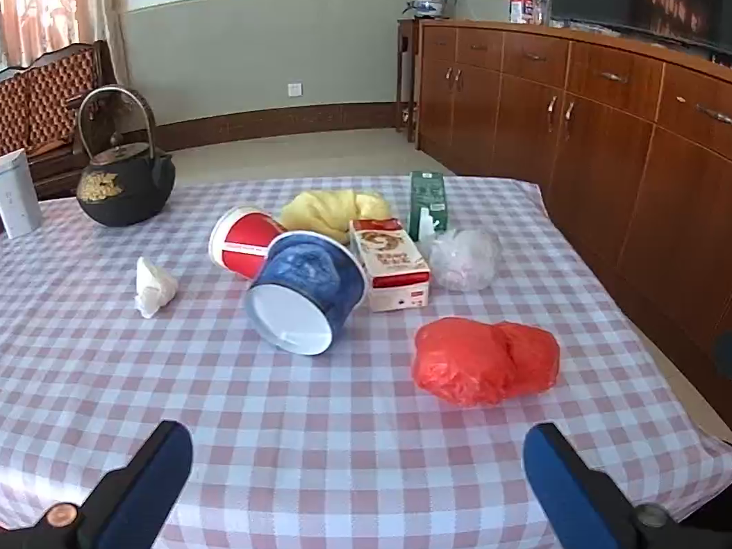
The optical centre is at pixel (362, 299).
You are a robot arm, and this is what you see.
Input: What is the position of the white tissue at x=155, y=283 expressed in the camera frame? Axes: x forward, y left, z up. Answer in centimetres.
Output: 35.0, 17.5, 2.2
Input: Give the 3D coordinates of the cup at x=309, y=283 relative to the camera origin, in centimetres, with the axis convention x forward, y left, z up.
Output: 27.7, 2.8, 1.6
